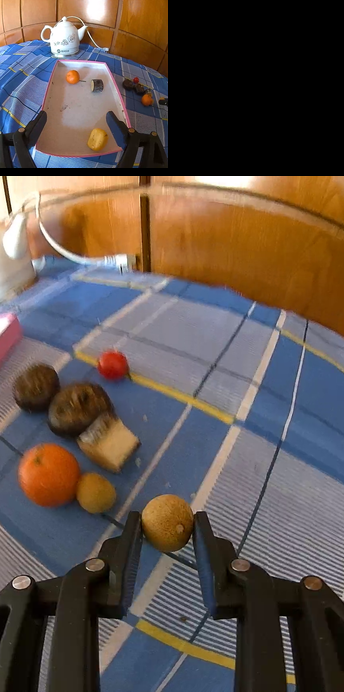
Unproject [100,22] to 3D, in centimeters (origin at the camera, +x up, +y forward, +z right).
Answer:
(36.0, 42.4, 10.2)

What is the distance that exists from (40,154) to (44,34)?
0.716 meters

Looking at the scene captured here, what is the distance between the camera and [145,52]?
17.46 inches

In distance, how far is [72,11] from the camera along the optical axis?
0.409m

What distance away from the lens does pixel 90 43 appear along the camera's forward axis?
0.531 metres

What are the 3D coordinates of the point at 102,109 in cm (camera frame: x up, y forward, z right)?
(-6.4, 21.4, 4.8)

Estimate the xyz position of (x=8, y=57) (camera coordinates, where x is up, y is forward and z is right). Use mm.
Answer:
(180, 398, -483)

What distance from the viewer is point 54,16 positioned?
0.446m

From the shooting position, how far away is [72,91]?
245mm

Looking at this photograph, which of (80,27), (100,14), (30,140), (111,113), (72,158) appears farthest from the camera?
(80,27)

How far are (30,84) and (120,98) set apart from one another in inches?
10.40

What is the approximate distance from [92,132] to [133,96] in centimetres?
19.8

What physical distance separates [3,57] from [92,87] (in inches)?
25.46

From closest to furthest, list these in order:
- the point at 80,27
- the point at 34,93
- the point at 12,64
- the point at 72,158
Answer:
the point at 72,158 < the point at 34,93 < the point at 12,64 < the point at 80,27

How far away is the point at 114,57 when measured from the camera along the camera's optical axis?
1.537ft

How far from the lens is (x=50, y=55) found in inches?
16.14

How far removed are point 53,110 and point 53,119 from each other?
0.080ft

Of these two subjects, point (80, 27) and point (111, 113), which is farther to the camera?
point (80, 27)

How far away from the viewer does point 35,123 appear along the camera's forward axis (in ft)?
0.240

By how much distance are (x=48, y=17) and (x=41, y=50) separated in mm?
283

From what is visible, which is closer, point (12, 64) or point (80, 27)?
point (12, 64)

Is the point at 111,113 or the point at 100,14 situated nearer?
the point at 111,113

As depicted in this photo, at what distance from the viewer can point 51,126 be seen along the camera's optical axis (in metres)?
0.164
